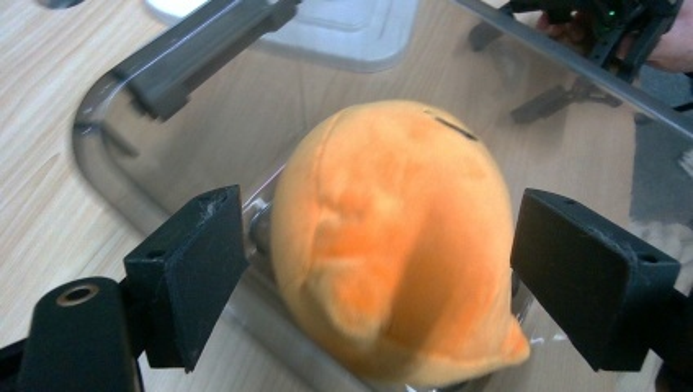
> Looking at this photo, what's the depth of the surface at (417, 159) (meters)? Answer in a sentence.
From the lens, the surface at (417, 159) is about 0.145 meters away.
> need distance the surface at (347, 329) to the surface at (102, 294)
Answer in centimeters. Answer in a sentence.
The distance of the surface at (347, 329) from the surface at (102, 294) is about 8.0 centimeters.
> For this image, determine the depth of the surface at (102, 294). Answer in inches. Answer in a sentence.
The range from the camera to the surface at (102, 294) is 2.4 inches.
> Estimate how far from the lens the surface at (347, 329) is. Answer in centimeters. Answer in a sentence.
The surface at (347, 329) sits 12.2 centimeters from the camera.
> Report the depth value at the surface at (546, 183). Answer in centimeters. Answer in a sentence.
The distance from the camera to the surface at (546, 183) is 27.4 centimeters.
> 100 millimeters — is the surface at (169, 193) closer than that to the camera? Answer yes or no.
no
